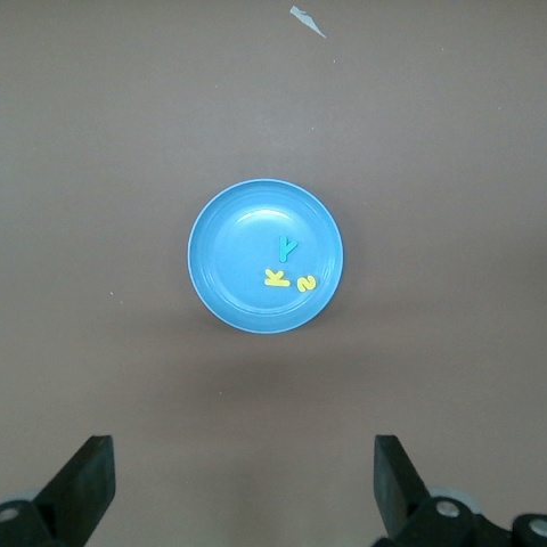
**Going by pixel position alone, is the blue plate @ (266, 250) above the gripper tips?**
Yes.

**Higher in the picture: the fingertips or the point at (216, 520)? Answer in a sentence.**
The fingertips are higher in the picture.

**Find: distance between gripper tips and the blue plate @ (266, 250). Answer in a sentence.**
The distance separating the blue plate @ (266, 250) from the fingertips is 424 millimeters.

